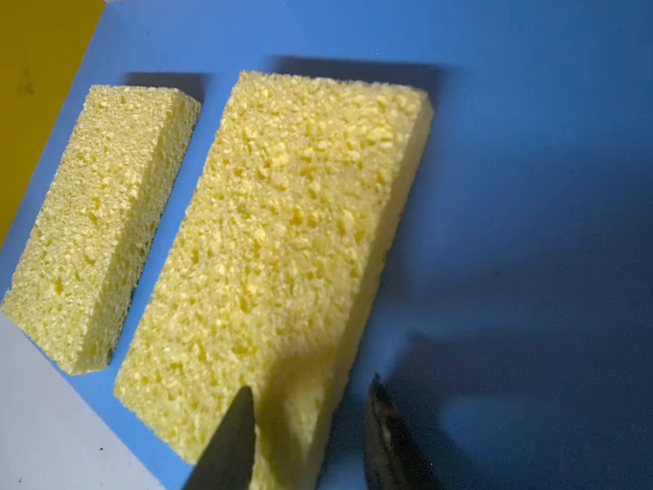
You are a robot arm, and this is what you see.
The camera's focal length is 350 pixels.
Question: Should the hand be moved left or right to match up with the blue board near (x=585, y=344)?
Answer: Right.

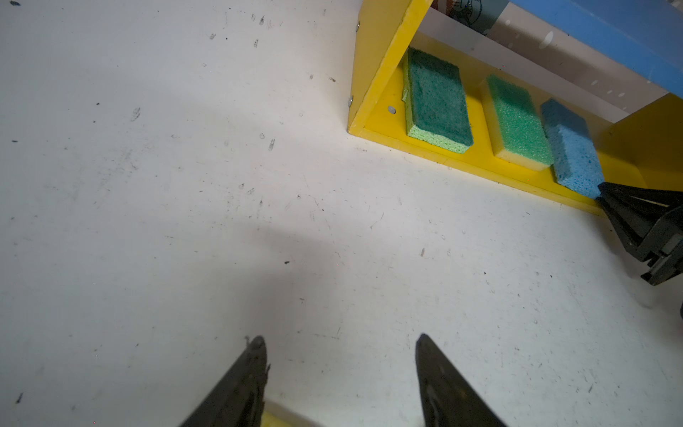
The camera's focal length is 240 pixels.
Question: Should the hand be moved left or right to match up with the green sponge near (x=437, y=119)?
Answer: Right.

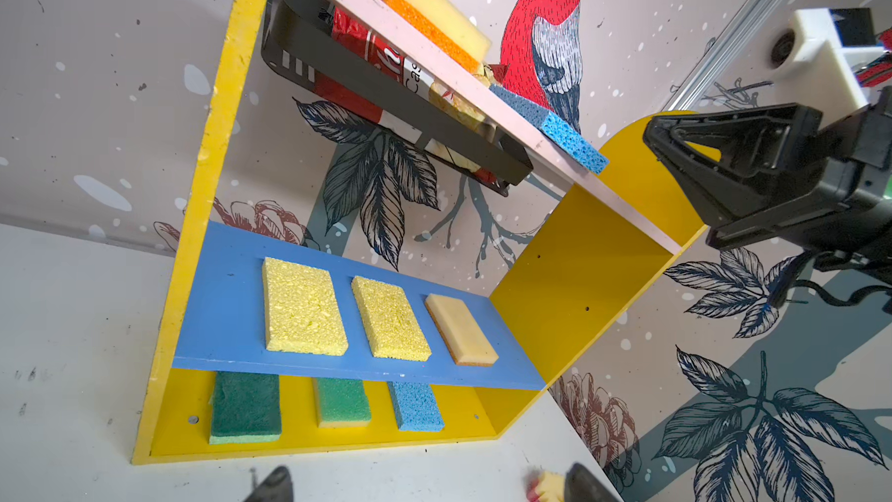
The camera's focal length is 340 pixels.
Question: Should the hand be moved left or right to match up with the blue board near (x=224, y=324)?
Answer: Left.

